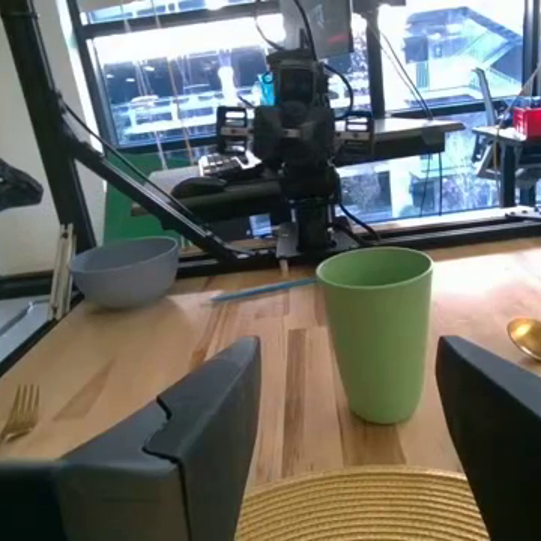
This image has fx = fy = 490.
**Say whether the arm needs to shift left or right to align with the utensil at (535, 338).**
Right, judging by the image.

**Distance between end-effector fingertips and the cup at (371, 355)?**
I'd put it at 24.0 cm.

**how far do I still have to push forward to be even with the utensil at (535, 338)**
29.4 cm forward.

